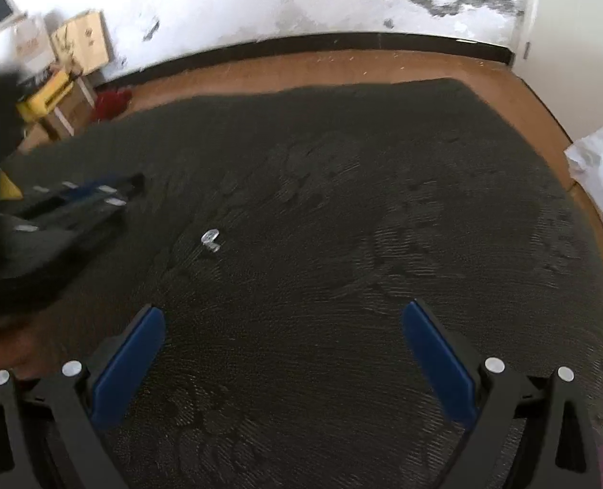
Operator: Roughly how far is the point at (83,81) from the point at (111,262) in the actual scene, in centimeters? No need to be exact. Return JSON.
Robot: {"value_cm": 149}
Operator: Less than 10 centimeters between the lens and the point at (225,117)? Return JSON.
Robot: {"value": false}
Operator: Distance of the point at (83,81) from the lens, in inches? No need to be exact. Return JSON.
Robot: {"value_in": 40}
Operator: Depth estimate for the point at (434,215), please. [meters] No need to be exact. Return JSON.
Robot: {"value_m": 0.22}
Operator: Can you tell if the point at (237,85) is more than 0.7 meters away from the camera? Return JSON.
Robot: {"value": true}
